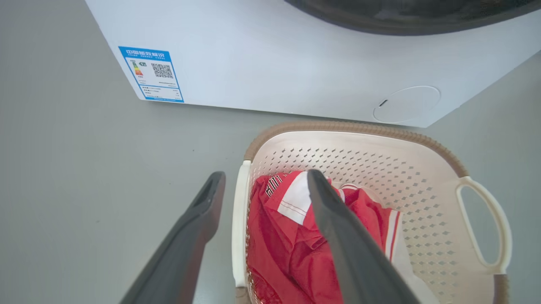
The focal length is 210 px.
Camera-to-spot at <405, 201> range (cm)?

32.8

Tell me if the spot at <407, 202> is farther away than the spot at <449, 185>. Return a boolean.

True

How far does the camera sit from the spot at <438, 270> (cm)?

28.0

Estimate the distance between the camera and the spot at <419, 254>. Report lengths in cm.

29.8

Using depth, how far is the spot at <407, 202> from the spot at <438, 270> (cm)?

10.2

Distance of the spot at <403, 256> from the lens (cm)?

31.1

